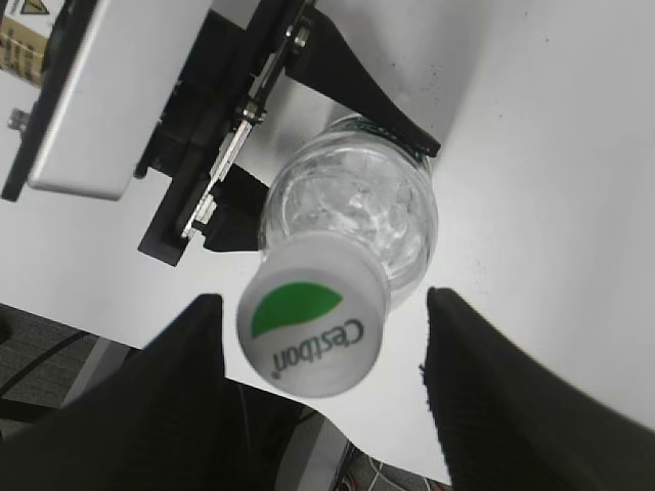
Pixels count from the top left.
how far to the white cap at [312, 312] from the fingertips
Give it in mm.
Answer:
around 27 mm
